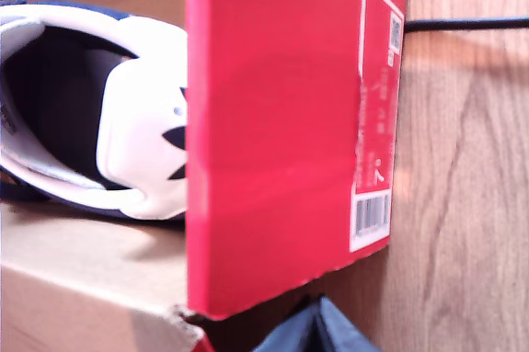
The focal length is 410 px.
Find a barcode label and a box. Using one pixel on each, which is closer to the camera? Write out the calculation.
Barcode label: at (371, 211), depth ≈ 15.2 cm
Box: at (295, 71), depth ≈ 10.1 cm
Depths: 10.1 < 15.2
Closer: box
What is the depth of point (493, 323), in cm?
16.1
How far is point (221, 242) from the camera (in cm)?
8.2
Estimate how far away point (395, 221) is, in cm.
18.0
